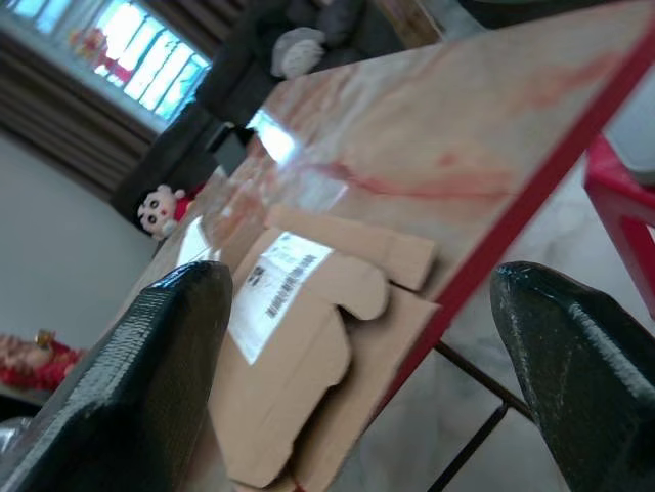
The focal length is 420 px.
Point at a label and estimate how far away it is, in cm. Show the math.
Position in the image: (290, 260)
Opposite edges: (235, 340), (305, 239)
Apparent size = √((305 - 235)² + (340 - 239)²) = 123 px
Physical size ≈ 8.9 cm
Distance from the camera = focal length × physical size / apparent size = 420 × 8.9 / 123 = 30.4 cm
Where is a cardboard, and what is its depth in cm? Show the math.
Position in the image: (269, 384)
Opposite edges: (218, 439), (333, 251)
Apparent size = √((333 - 218)² + (439 - 251)²) = 220 px
Physical size ≈ 13.2 cm
Distance from the camera = focal length × physical size / apparent size = 420 × 13.2 / 220 = 25.2 cm
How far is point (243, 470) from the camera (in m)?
0.21
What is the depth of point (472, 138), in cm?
24.0
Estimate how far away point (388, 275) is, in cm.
22.2
